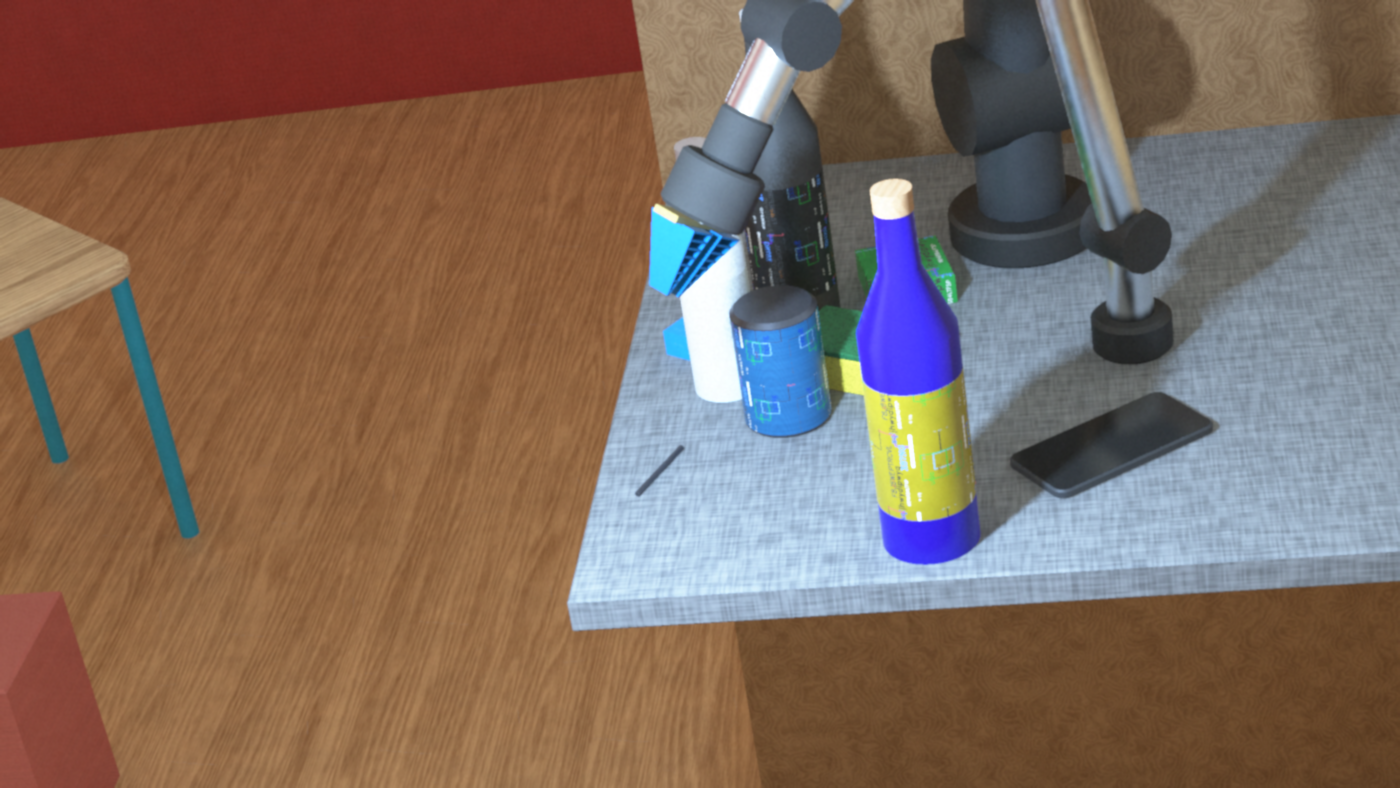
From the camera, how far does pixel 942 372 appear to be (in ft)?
6.23

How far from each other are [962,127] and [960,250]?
125 millimetres

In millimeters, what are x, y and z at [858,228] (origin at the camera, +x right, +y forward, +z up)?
(153, 2491, 159)

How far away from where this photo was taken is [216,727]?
11.235ft

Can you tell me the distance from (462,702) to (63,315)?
154.3 cm

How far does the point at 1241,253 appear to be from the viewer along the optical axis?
2337 mm

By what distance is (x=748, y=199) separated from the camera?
1.91 m

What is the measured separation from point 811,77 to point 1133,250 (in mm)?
544

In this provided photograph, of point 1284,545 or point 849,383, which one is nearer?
point 1284,545

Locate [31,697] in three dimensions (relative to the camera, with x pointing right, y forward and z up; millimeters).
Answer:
(-802, 3102, -364)

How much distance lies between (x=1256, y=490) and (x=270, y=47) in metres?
3.52

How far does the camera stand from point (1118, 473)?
204.3 cm

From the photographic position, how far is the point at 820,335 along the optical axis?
215.0cm

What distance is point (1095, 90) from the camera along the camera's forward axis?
2.06 m

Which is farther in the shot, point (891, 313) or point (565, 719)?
point (565, 719)

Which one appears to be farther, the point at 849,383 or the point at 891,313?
the point at 849,383

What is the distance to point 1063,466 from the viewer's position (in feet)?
6.74
